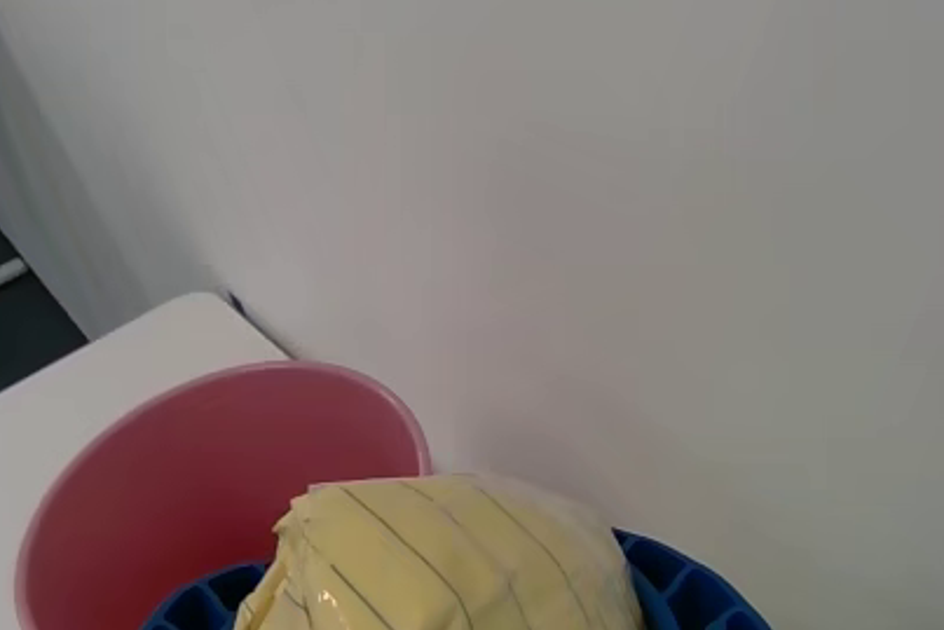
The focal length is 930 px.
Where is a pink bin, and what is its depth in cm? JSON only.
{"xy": [172, 525], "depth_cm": 44.7}
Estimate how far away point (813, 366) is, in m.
0.322
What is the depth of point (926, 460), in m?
0.301
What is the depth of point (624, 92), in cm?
33.4
